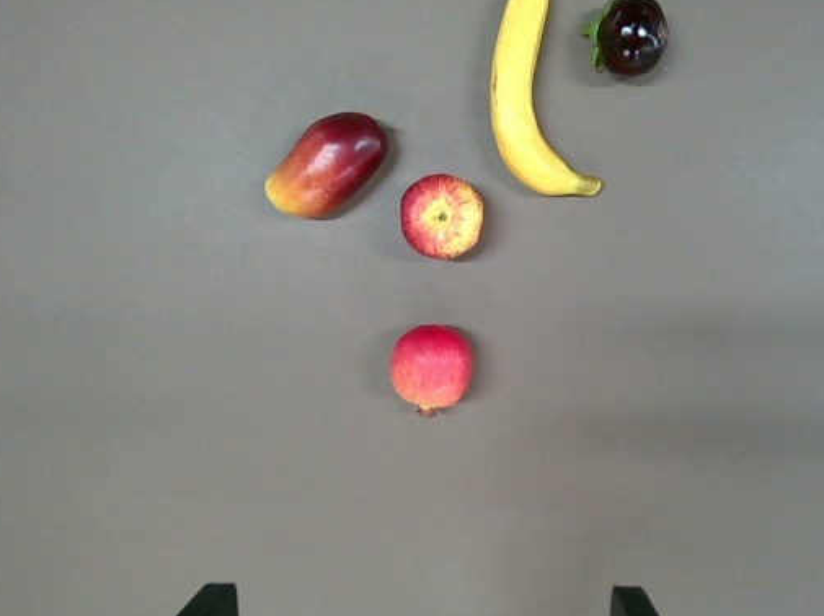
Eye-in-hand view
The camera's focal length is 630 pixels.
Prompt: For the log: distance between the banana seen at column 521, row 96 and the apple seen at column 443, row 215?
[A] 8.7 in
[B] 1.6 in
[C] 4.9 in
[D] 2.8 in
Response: C

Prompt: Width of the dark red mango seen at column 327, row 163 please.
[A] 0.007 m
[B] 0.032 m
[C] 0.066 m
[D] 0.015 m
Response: C

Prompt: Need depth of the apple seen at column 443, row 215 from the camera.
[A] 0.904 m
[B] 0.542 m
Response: B

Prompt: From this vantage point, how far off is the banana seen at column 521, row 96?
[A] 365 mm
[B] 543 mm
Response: B

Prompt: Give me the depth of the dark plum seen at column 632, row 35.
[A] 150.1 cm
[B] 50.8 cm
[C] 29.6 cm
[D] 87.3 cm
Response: B

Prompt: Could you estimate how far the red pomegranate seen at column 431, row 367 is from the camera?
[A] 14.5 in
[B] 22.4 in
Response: B

